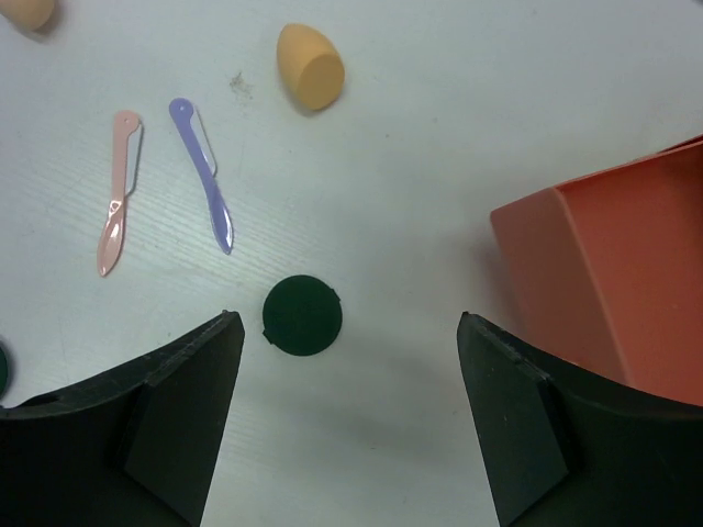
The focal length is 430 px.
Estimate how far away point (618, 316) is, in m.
0.249
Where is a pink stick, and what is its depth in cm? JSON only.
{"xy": [119, 190], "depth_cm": 27.1}
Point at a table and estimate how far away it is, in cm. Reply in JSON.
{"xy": [385, 132], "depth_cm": 31.0}
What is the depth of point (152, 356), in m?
0.102
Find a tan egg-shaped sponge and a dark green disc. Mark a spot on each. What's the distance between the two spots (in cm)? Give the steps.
Tan egg-shaped sponge: at (309, 66), depth ≈ 26.5 cm
Dark green disc: at (302, 316), depth ≈ 28.6 cm
Difference across the image ≈ 15.7 cm
Depth difference = 28.6 − 26.5 = 2.1 cm
Total distance = √(difference across the image² + depth difference²) = √(15.7² + 2.1²) = 15.8 cm
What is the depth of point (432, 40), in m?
0.323
